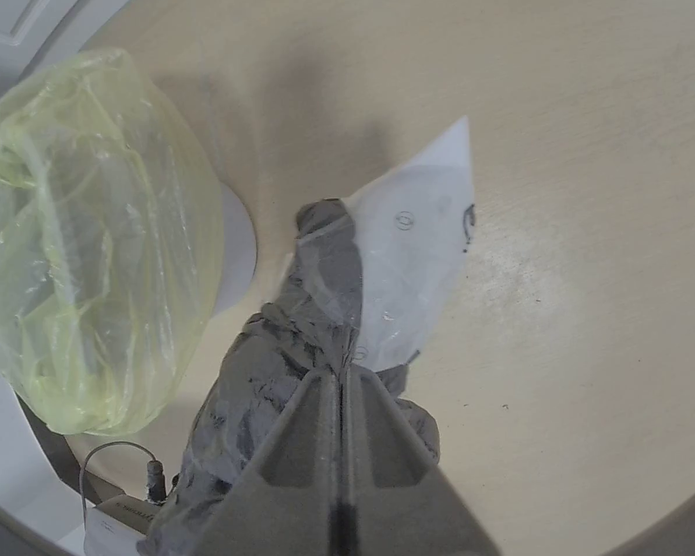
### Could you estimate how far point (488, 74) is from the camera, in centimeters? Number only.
24.6

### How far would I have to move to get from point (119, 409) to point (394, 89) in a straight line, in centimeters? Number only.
36.2

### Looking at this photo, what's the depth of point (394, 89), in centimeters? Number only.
27.4

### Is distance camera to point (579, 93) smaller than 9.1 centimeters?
no

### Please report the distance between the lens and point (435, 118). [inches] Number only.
10.7

